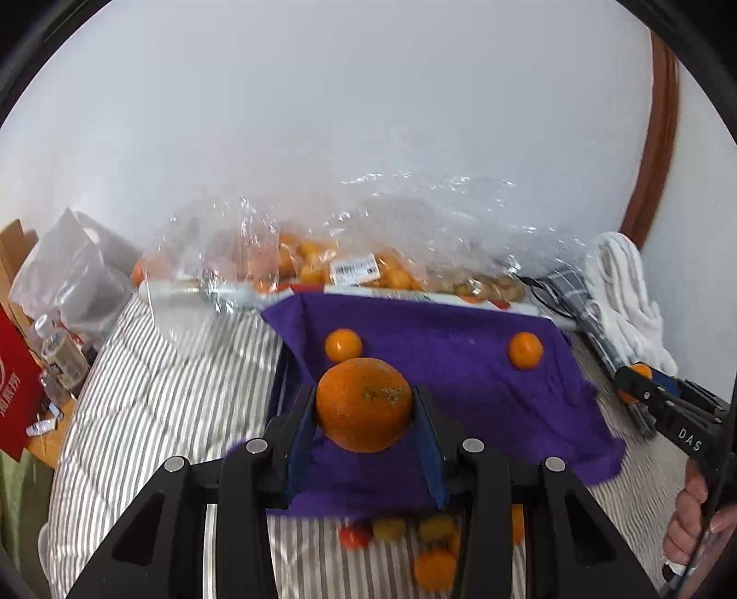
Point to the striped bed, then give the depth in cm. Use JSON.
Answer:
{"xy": [152, 396], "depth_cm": 20.9}

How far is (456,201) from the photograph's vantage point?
1.117 ft

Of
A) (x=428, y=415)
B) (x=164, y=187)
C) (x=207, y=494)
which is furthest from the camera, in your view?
(x=164, y=187)

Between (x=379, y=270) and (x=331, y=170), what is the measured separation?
159mm

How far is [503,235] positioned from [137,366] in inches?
19.07

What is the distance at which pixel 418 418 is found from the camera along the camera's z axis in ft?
0.329

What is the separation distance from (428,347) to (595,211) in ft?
1.672

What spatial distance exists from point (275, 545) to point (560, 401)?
315mm

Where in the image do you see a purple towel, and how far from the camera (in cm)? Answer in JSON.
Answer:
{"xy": [461, 369], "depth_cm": 28.4}

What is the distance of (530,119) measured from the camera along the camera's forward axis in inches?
12.11

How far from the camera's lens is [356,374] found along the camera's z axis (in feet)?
0.354

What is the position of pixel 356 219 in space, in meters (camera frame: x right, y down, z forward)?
(-0.010, -0.128, 0.344)

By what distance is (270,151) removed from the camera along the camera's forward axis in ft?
1.074

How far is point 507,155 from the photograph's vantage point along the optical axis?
35.2cm

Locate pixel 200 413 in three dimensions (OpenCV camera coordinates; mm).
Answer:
(-145, 83, 212)

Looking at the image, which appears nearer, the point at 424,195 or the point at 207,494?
the point at 207,494

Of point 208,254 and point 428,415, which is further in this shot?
point 208,254

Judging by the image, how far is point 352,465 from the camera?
0.196m

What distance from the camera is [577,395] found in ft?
0.797

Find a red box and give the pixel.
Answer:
(14, 396)
